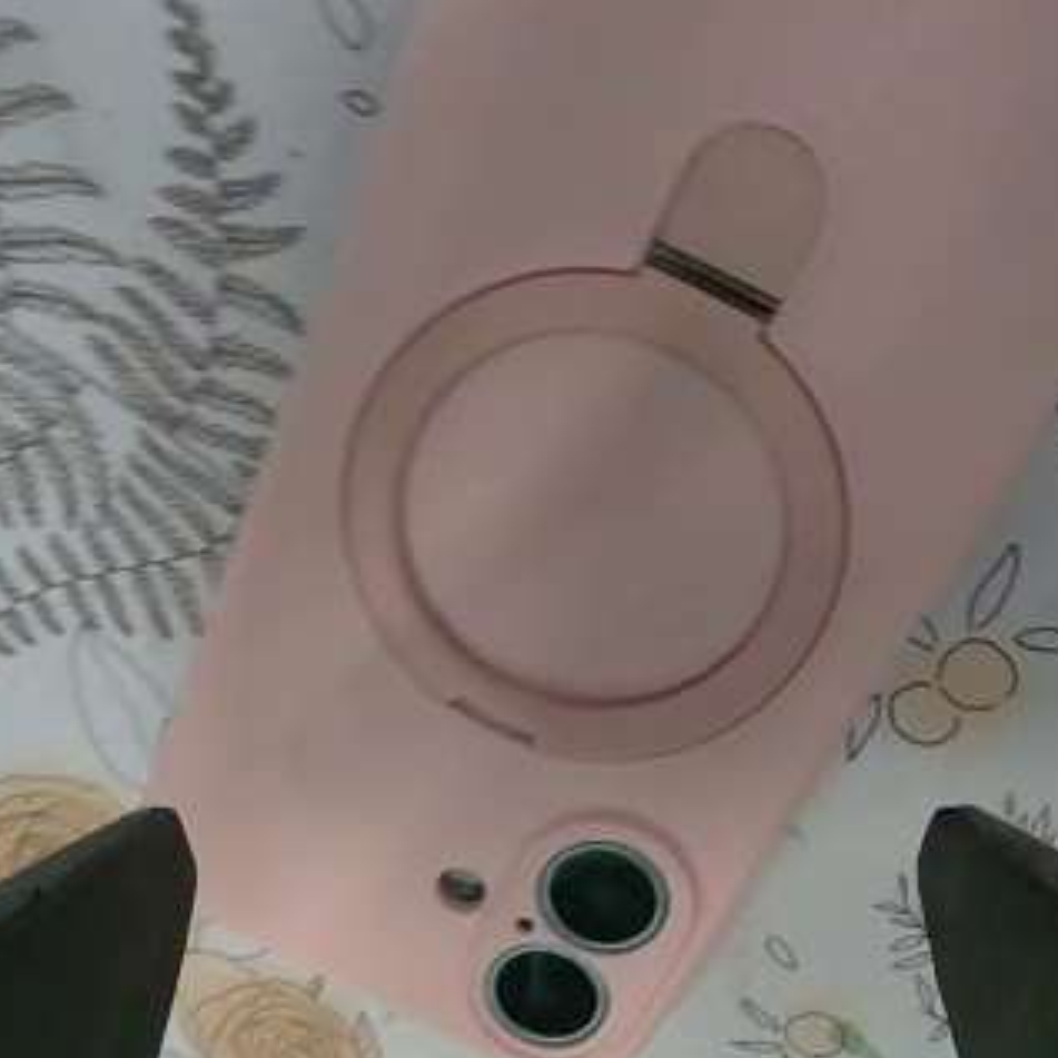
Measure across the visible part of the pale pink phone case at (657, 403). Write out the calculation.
Actual span ≈ 8.0 cm
Edges: (341, 255), (966, 549)
Span in pixels = √((966 - 341)² + (549 - 255)²) = 691 px
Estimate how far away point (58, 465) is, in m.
0.17
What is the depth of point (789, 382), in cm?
14.6
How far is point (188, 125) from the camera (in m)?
0.15
